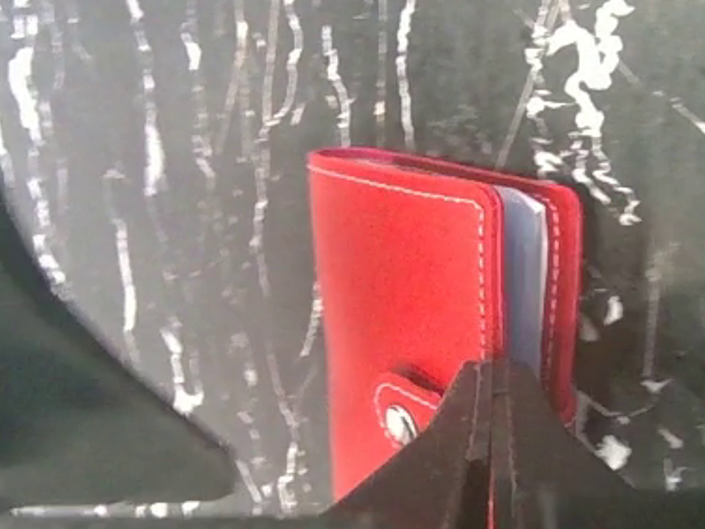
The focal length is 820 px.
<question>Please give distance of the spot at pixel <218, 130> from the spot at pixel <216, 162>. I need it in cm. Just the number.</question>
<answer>1.1</answer>
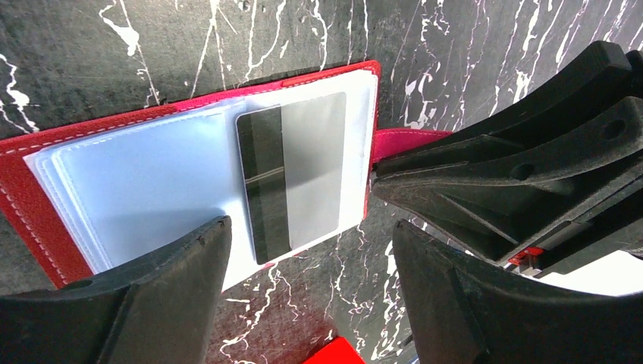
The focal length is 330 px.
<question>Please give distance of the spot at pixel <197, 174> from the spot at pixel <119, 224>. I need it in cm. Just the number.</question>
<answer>3.4</answer>
